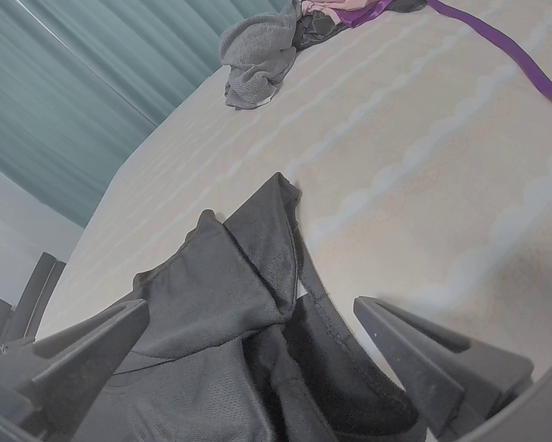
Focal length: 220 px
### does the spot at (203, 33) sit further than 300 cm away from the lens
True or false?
false

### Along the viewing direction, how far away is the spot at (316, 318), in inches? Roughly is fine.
5

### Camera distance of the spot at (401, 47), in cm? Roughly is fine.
20

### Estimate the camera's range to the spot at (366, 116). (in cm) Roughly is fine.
18

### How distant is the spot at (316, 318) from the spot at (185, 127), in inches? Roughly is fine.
27

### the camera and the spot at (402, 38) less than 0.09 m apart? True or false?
false

